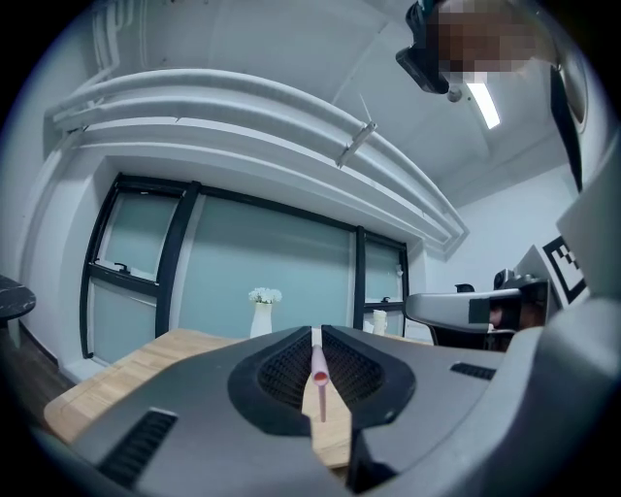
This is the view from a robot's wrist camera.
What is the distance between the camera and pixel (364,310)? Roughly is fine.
138 centimetres
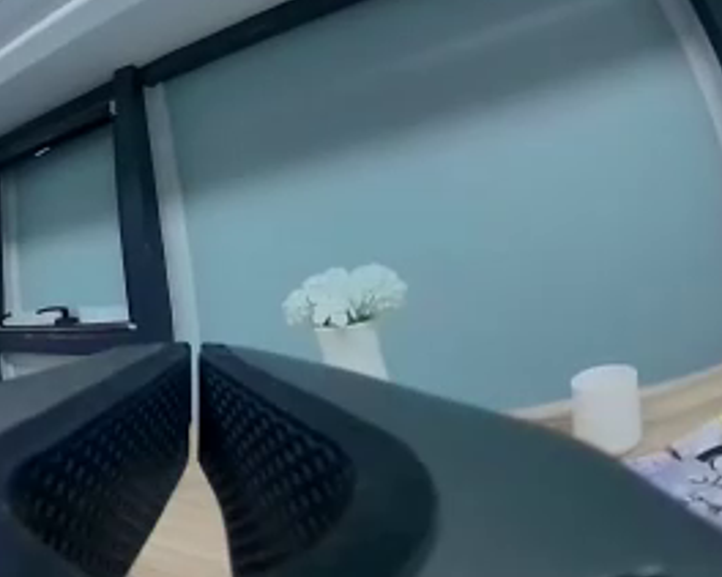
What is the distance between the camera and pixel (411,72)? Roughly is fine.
100 centimetres
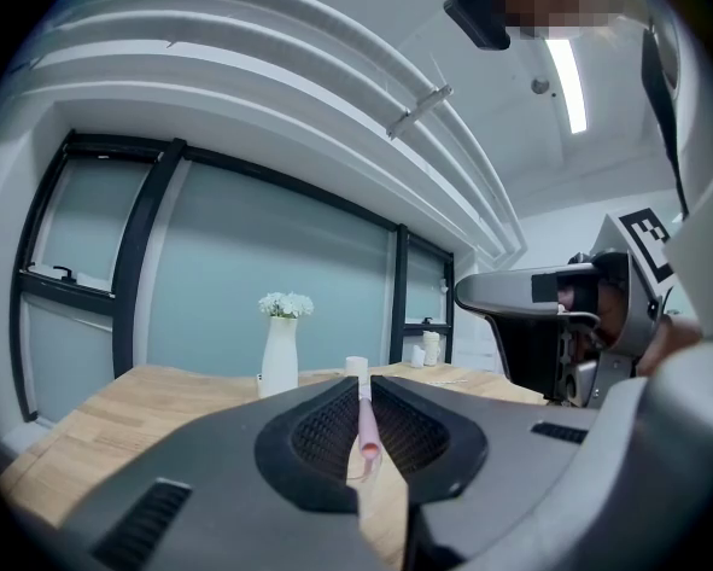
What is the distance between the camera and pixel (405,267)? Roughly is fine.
144 centimetres
